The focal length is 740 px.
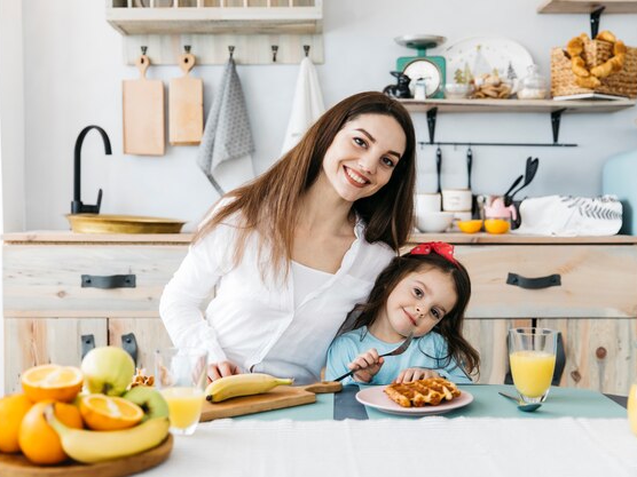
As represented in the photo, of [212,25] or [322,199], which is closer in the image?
[322,199]

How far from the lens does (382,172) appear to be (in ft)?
5.85

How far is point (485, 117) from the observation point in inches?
126

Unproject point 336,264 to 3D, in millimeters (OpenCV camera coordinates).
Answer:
(46, 68, 1905)

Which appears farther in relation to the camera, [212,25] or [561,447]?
[212,25]

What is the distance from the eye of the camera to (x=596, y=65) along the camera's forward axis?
9.61ft

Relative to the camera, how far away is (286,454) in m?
1.01

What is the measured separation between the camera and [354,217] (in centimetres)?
202

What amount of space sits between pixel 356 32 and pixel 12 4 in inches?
56.2

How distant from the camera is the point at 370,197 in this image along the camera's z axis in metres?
2.00

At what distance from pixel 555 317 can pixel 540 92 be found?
0.96 meters

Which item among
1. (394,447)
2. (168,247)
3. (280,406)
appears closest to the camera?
(394,447)

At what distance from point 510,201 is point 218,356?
165 cm

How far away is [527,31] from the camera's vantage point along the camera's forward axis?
10.4 ft

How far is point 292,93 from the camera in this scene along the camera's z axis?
125 inches

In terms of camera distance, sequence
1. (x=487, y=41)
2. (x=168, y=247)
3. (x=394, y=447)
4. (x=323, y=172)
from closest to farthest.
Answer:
(x=394, y=447)
(x=323, y=172)
(x=168, y=247)
(x=487, y=41)

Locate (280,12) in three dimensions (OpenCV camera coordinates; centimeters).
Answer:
(-15, -88, 289)

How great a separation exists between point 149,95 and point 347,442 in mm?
2384

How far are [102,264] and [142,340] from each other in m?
0.31

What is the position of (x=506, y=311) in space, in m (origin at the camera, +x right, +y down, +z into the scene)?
(0.68, 0.27, 2.68)

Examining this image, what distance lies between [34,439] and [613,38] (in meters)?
2.75

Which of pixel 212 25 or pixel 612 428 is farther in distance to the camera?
pixel 212 25

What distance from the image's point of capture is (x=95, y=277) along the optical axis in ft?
8.74
